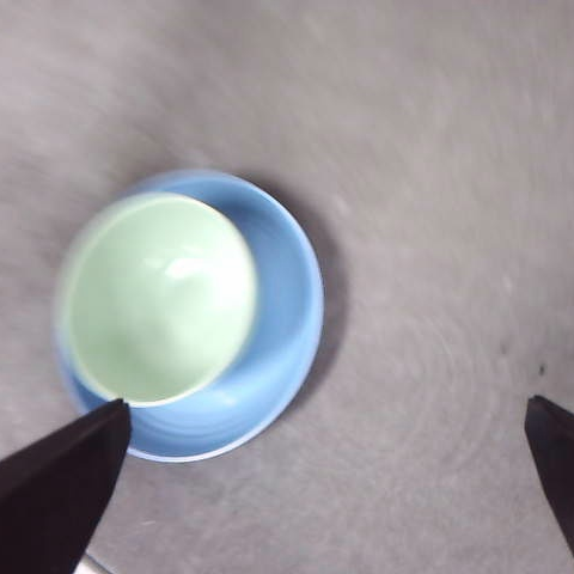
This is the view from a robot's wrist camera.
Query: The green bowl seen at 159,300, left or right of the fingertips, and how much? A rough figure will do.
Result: 12 cm left or so.
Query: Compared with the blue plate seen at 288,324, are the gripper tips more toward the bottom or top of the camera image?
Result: The gripper tips are closer to the bottom edge than the blue plate seen at 288,324.
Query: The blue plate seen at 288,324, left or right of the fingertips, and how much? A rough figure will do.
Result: 3 cm left or so.
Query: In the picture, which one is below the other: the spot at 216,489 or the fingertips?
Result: The spot at 216,489 appears below the fingertips in the picture.
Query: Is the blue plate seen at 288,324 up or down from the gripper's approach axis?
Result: Move the gripper down.
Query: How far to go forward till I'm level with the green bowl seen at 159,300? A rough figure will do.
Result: About 26 cm.
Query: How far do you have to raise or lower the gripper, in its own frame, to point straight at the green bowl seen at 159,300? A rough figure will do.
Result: The gripper should go 8 cm down.
